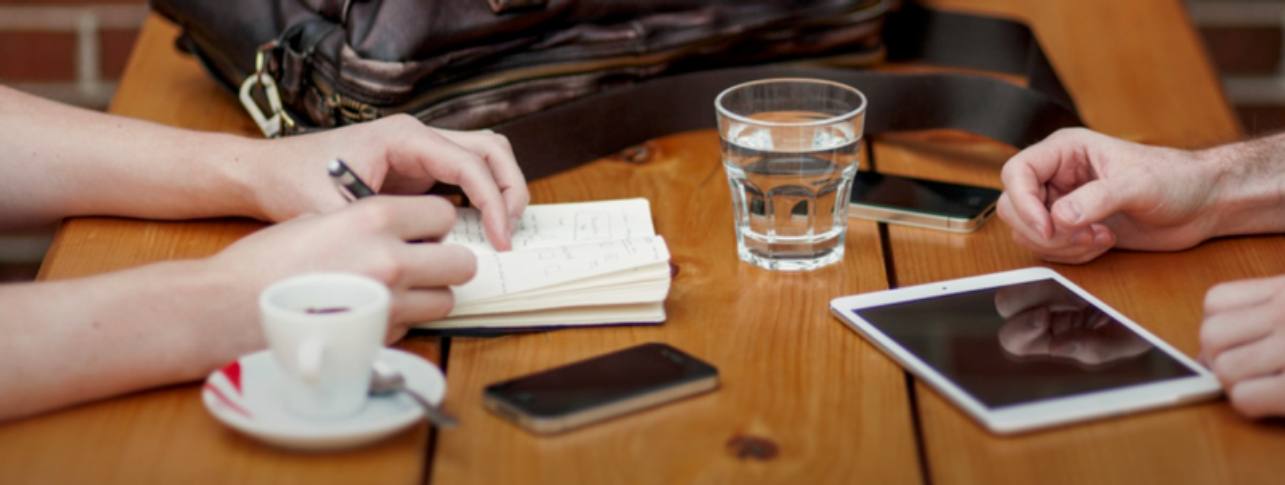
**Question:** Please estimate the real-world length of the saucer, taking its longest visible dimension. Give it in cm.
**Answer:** 11.2 centimeters

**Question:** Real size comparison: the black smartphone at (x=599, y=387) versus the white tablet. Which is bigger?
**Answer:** the white tablet

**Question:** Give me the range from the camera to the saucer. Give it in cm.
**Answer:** 88.8 centimeters

